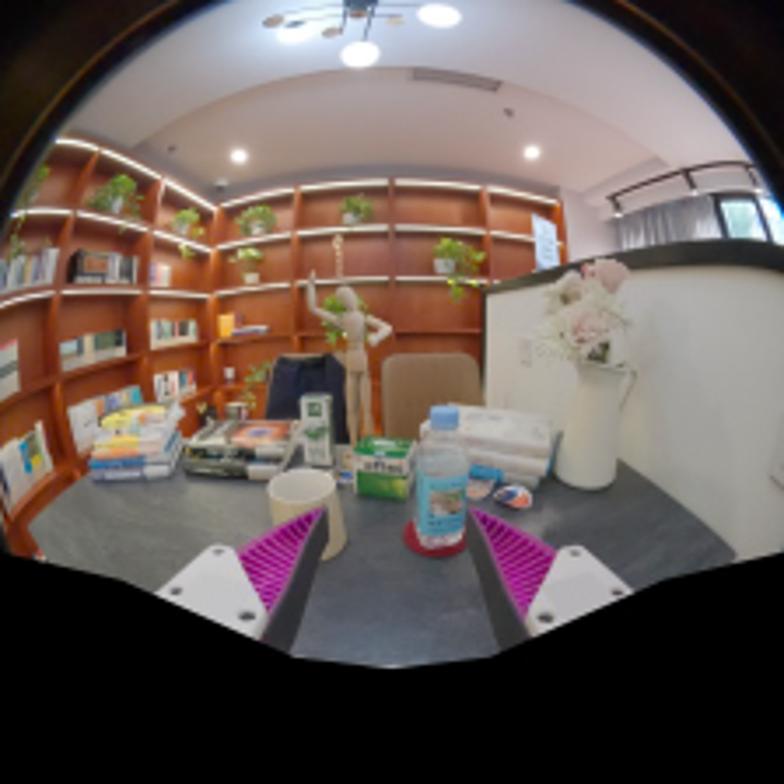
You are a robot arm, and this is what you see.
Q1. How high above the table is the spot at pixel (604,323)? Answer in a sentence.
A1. Its height is 0.273 metres.

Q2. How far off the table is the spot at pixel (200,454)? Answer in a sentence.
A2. It's 0.030 metres up.

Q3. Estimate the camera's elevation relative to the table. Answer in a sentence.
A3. The camera is at 0.266 metres.

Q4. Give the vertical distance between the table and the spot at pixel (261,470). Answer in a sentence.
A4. Its height is 0.020 metres.

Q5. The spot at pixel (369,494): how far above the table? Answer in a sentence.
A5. It's 0.000 metres up.

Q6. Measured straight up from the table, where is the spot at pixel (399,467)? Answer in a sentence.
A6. Its height is 0.057 metres.

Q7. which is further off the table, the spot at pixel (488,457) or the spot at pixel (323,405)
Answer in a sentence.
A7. The spot at pixel (323,405) is higher.

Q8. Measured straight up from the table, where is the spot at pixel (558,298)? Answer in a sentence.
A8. Its height is 0.311 metres.

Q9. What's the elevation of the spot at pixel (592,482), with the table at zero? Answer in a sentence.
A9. Its height is 0.019 metres.

